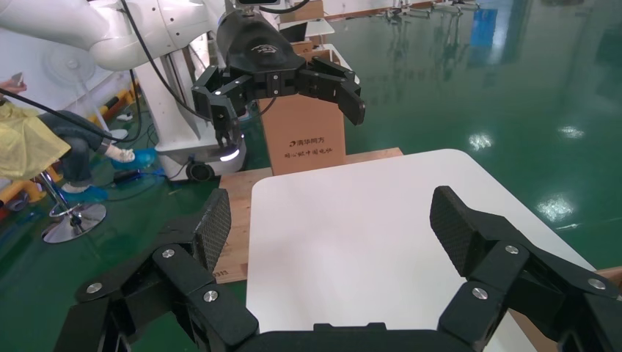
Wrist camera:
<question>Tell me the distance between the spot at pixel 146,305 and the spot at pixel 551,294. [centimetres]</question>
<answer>11.8 centimetres</answer>
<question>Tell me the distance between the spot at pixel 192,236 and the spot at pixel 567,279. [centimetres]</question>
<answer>11.4 centimetres</answer>
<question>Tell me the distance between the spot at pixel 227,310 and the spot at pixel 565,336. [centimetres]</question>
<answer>9.3 centimetres</answer>
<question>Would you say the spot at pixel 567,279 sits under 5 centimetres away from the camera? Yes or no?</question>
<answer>no</answer>
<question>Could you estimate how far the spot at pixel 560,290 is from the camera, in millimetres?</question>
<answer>90 millimetres</answer>
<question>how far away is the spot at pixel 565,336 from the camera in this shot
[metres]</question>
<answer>0.088 metres</answer>
